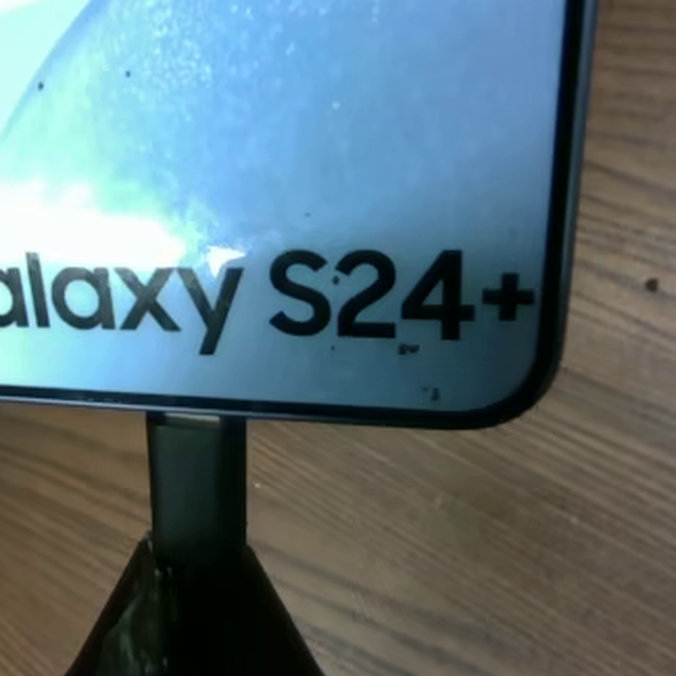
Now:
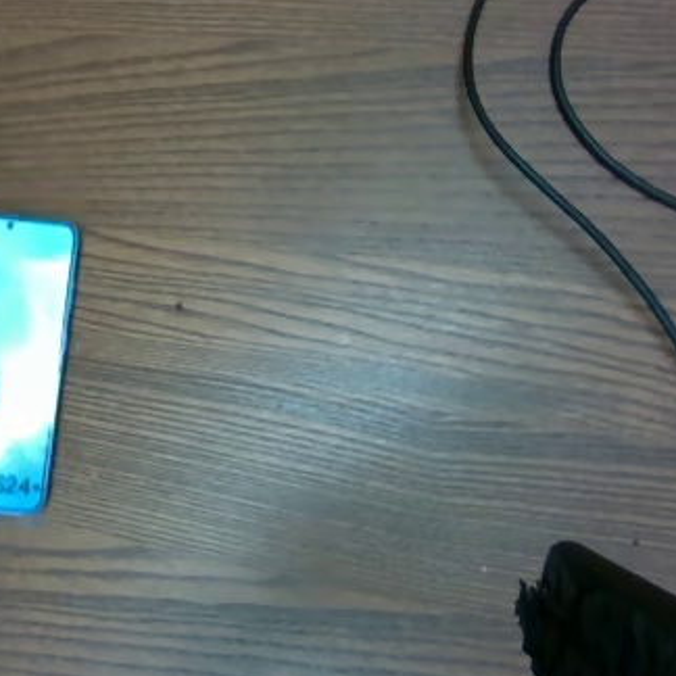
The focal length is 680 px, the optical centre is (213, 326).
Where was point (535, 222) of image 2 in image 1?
out of view
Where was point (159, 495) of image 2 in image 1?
[537, 569]
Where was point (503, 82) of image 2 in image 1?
out of view
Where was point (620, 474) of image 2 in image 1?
out of view
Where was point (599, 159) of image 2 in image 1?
out of view
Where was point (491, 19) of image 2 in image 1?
out of view
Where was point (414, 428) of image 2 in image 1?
out of view
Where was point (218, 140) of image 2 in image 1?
out of view
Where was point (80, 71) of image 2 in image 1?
out of view
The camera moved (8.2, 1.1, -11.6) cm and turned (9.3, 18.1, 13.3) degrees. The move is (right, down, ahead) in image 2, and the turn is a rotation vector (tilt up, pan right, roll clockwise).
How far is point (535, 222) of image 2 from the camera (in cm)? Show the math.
Same point in image 1: out of view, so can't triangulate
Depth by eye ≈ 33.6 cm
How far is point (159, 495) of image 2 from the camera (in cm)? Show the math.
Same point in image 1: (537, 569)
Lens distortion: small
Corrected for the turn = (537, 569) rotated by (-9.3, -18.1, -13.3) degrees = (370, 612)
Shift in x = 370 - 159 = 211 px
Pixels from centre = 370 - 213 = 157 px
Depth = (focal length · move right - pixels from centre · move ahead) / shift = (680 · 8.2 - 157 · (-11.6)) / 211 = (5576 - (-1821.2)) / 211 = 7397.2 / 211 = 35.1 cm
